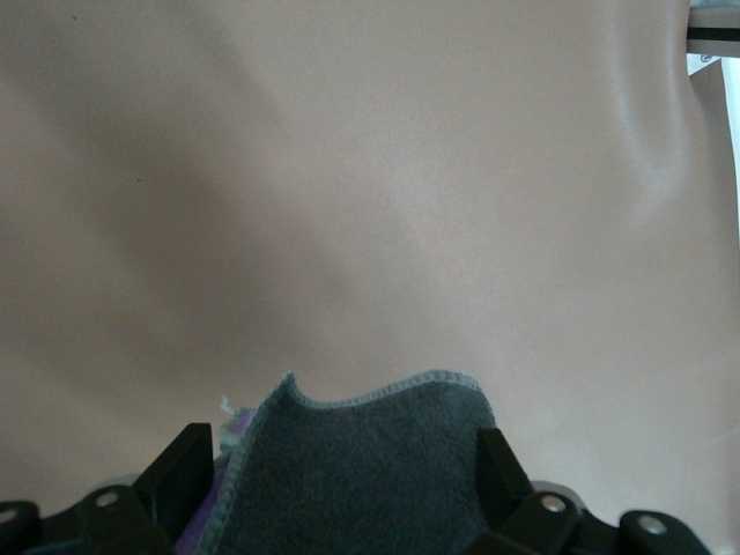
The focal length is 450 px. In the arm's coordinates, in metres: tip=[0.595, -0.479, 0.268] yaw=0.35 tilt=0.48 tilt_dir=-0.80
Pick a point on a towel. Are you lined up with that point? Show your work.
Towel: at (360, 464)
Spot straight below the gripper: (345, 451)
Gap right in the image ≈ 0.004 m
Gap up in the image ≈ -0.001 m
Image right, in the arm's axes = (cos(yaw), sin(yaw)) = (cos(0.35), sin(0.35)) = (0.939, 0.343)
Image up, in the arm's axes = (-sin(yaw), cos(yaw)) = (-0.343, 0.939)
Move = gap right * image right + gap up * image up = 0.004 * (0.939, 0.343) + (-0.001) * (-0.343, 0.939) = (0.004, 0.000) m
Goal = tip + move = (0.595, -0.479) + (0.004, 0.000) = (0.599, -0.479) m
Distance to move = sqrt(0.004^2 + 0.000^2) = 0.004 m
Lined up (within 0.02 m)? 0.004 < 0.02, so yes
